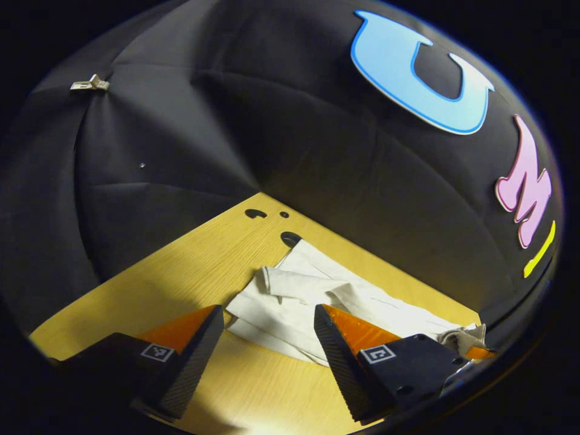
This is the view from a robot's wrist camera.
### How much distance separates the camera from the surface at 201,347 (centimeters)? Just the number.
7.2

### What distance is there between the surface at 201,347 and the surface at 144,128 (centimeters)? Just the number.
47.0

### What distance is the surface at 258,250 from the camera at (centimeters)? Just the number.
26.9

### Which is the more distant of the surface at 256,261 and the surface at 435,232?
surface at 435,232

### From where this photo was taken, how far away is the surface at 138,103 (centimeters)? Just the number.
25.2

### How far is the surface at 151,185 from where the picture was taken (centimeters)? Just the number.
37.3

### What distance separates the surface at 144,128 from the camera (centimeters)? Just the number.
29.6

